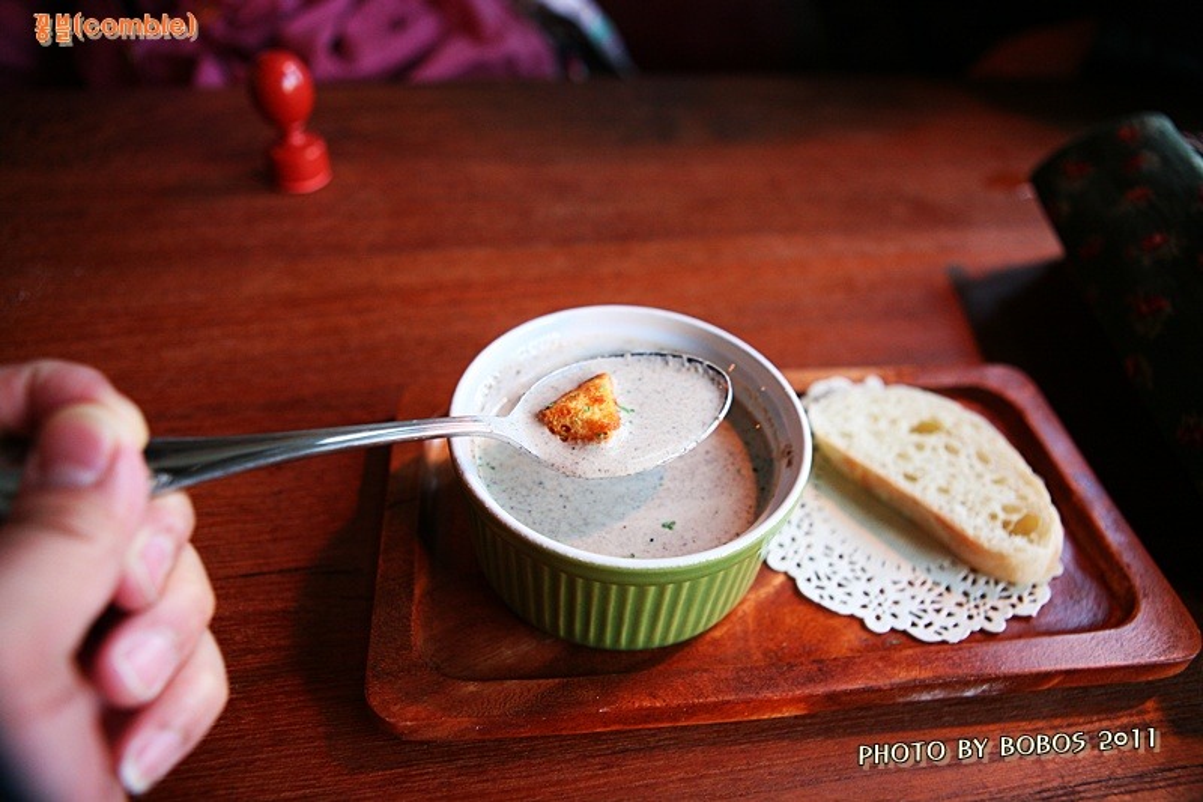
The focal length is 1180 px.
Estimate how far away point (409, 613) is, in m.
0.319
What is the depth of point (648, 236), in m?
0.489
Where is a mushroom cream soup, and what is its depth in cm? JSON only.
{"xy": [641, 500], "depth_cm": 32.4}
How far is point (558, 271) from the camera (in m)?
0.464
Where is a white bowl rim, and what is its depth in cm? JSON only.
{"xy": [612, 560], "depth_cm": 28.9}
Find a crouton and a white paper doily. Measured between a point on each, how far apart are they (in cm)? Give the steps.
Crouton: at (584, 413), depth ≈ 31.8 cm
White paper doily: at (889, 566), depth ≈ 34.6 cm
Gap across the image ≈ 10.0 cm
Depth gap = 34.6 - 31.8 = 2.8 cm
Distance = √(gap across the image² + depth gap²) = √(10.0² + 2.8²) = 10.4 cm
